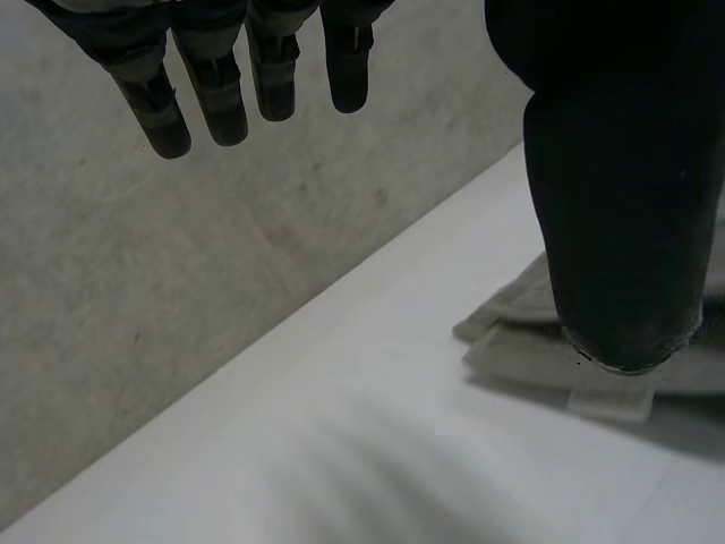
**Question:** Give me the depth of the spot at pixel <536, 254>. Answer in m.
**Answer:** 0.493 metres.

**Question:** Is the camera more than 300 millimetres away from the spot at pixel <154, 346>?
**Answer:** Yes.

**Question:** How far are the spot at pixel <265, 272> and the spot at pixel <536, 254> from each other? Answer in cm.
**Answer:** 37.6 centimetres.

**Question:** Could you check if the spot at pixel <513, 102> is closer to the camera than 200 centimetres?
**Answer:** Yes.

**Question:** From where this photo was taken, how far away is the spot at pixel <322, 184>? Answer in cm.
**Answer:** 69.6 centimetres.

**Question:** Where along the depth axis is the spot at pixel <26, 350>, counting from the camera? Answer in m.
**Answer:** 0.524 metres.

